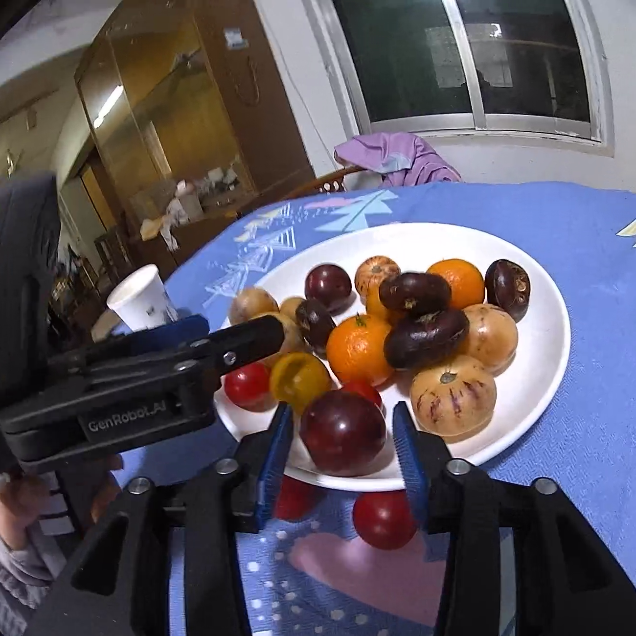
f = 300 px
Cropping away the upper part of the picture bit by bit, which of the red round fruit at x=340, y=429 or the paper cup is the last to remain?
1: the paper cup
2: the red round fruit
=> 2
From the camera's angle, does the red tomato at x=384, y=522 head right if it's pushed away from the paper cup?
1: no
2: yes
=> 2
If the red round fruit at x=340, y=429 and the paper cup traded places, would the paper cup end up to the right or left of the red round fruit at x=340, y=429?
1: left
2: right
=> 2
If both were the same real size, which would look smaller in the photo: the paper cup or the red round fruit at x=340, y=429?
1: the red round fruit
2: the paper cup
=> 2
If you moved straight from the lens to each object at the same pace, which trip, to the red round fruit at x=340, y=429 or the paper cup, would be slower?
1: the red round fruit
2: the paper cup
=> 2
